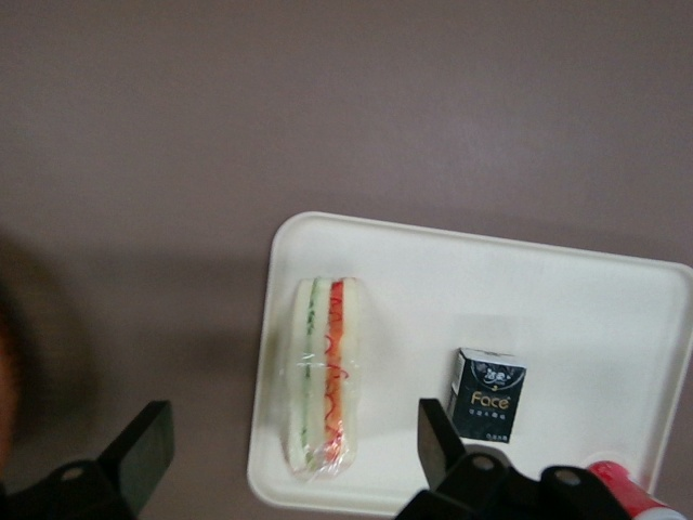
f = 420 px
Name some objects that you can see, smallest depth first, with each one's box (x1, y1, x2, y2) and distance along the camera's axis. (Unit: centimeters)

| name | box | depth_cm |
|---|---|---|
| wrapped sandwich | [285, 278, 358, 479] | 31.6 |
| black small box | [447, 349, 526, 443] | 34.9 |
| white tray | [248, 212, 693, 516] | 37.8 |

